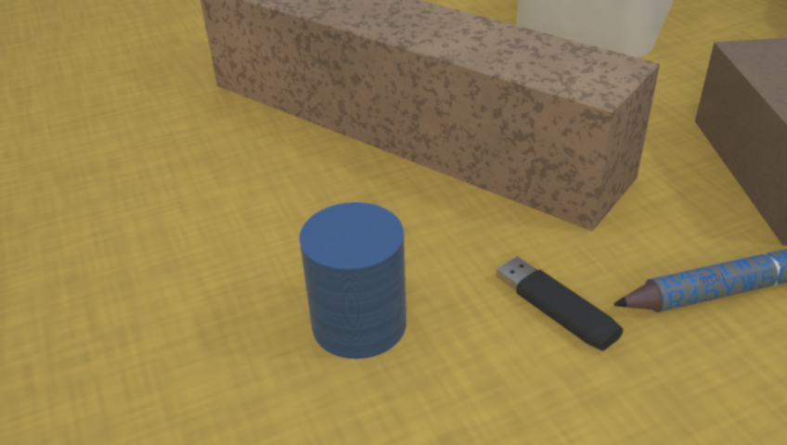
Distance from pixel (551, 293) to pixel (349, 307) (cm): 8.1
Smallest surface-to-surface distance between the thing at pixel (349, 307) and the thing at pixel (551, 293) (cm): 4.1
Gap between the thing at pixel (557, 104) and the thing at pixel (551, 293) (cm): 3.8
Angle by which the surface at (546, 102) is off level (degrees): 90
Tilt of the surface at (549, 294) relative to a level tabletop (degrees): 2
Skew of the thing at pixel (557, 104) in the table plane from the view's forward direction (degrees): 52
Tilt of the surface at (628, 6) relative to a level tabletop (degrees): 90
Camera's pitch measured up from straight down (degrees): 51
